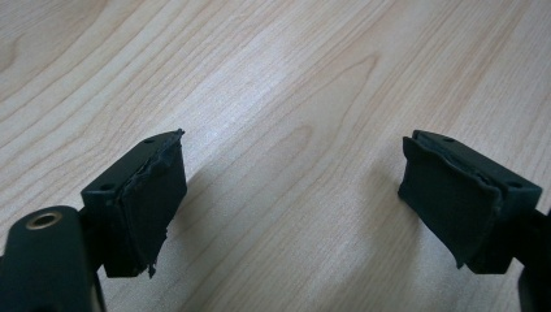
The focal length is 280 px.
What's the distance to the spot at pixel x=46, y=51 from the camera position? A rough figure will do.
Around 0.13 m.
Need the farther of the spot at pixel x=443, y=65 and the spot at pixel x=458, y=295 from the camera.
The spot at pixel x=443, y=65.
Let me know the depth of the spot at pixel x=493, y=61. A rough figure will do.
Around 0.13 m.
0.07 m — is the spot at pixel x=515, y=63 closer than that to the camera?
No.
